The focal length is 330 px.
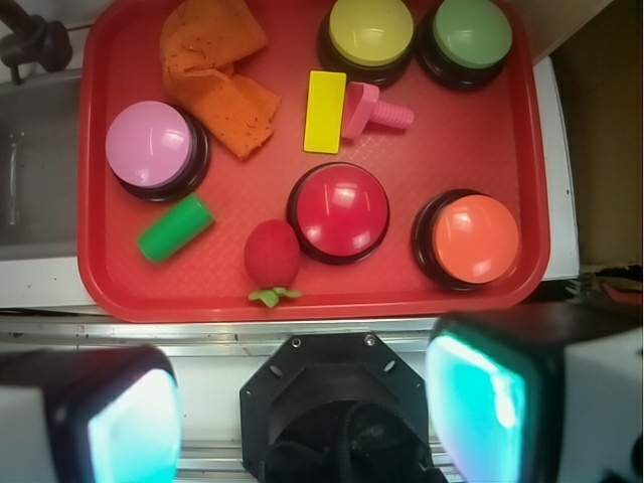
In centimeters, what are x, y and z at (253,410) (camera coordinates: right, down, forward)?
(-4.6, 14.4, 28.7)

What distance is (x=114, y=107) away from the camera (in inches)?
12.47

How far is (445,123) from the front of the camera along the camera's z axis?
0.327 m

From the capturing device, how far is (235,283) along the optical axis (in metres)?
0.311

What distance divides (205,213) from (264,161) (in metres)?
0.077

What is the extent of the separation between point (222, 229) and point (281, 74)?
0.533 ft

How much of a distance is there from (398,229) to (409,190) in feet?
0.131

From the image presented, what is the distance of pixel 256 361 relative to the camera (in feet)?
1.010

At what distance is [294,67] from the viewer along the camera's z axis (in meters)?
0.322

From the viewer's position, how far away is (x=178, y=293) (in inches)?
12.21

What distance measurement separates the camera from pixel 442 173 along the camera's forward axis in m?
0.324

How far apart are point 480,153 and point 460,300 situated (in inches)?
5.86

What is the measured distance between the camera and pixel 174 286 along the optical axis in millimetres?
310

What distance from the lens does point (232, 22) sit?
0.296 meters

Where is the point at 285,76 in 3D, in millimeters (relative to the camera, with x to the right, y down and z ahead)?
(-20, -167, 322)

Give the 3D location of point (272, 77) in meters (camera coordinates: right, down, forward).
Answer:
(-0.033, -0.165, 0.321)
